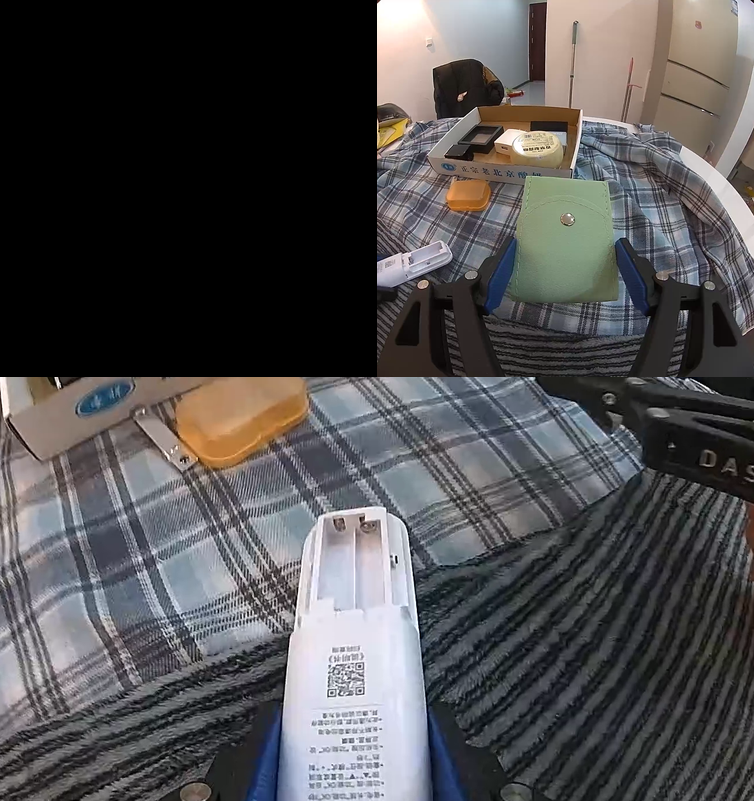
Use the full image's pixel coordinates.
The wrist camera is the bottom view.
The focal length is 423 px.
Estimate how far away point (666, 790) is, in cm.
11.8
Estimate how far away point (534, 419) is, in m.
0.22
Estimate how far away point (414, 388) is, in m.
0.21
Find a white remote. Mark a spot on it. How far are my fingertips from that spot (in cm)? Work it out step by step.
Where the fingertips would meet: at (354, 715), depth ≈ 13.1 cm
White remote: at (351, 747), depth ≈ 10.5 cm
Ahead = object depth - fingertip depth = 10.5 - 13.1 = -2.6 cm
Right of the fingertips ≈ -0.1 cm
Down from the fingertips ≈ 0.2 cm
Total distance = sqrt(ahead^2 + right^2 + down^2) = sqrt((-2.6)^2 + (-0.1)^2 + 0.2^2) = 2.6 cm
